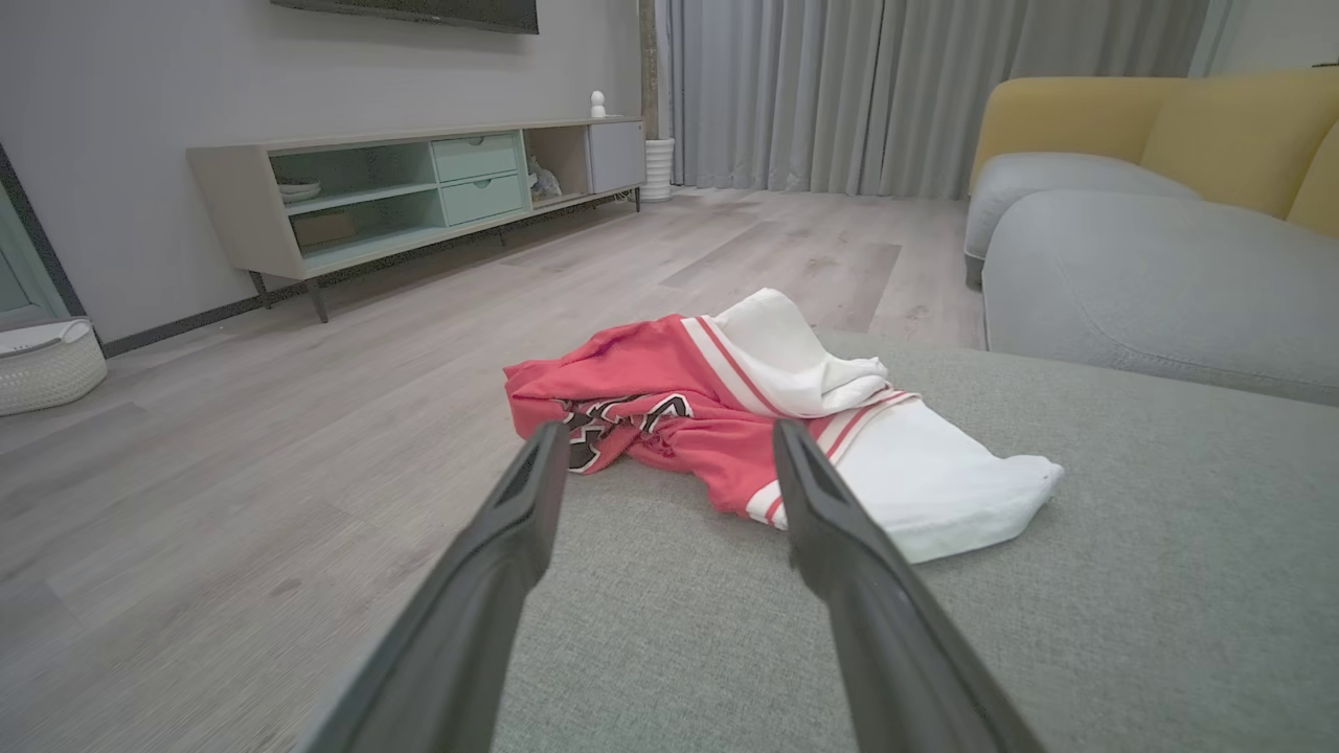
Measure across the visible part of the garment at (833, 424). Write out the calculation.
Physical size ≈ 26.9 cm
Edges: (573, 352), (1053, 486)
Size in pixels = √((1053 − 573)² + (486 − 352)²) = 498 px
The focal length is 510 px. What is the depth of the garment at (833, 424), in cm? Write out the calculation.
Depth = focal length × physical size / size in pixels = 510 × 26.9 / 498 = 27.5 cm
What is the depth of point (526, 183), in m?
2.146
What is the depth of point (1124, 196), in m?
1.146
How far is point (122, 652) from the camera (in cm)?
59.5
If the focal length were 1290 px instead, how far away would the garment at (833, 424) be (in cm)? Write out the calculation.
Depth = focal length × physical size / size in pixels = 1290 × 26.9 / 498 = 69.7 cm
